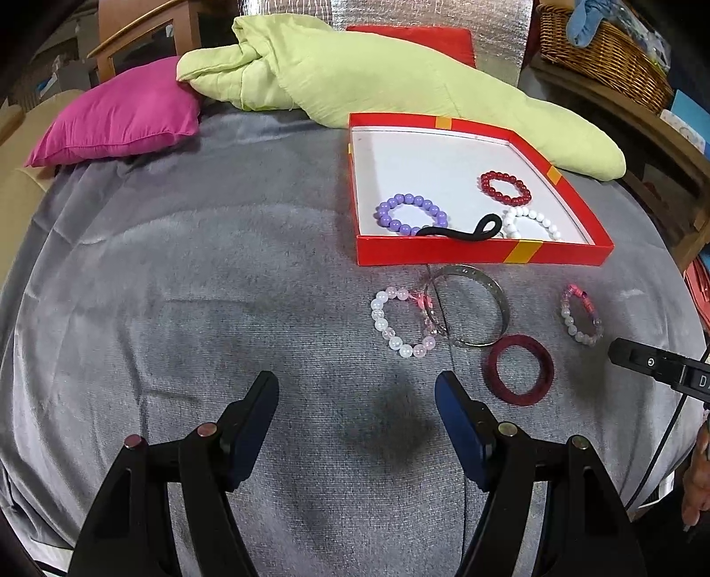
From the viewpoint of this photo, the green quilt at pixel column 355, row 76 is 11.1 in away.
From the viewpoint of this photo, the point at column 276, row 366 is 5.9 in away.
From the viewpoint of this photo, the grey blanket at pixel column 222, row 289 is 7.1 in away.
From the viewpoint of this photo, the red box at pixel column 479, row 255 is 7.5 in away.
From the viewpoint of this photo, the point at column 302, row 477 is 4.6 in away.
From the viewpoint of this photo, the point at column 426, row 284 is 7.3 in away.
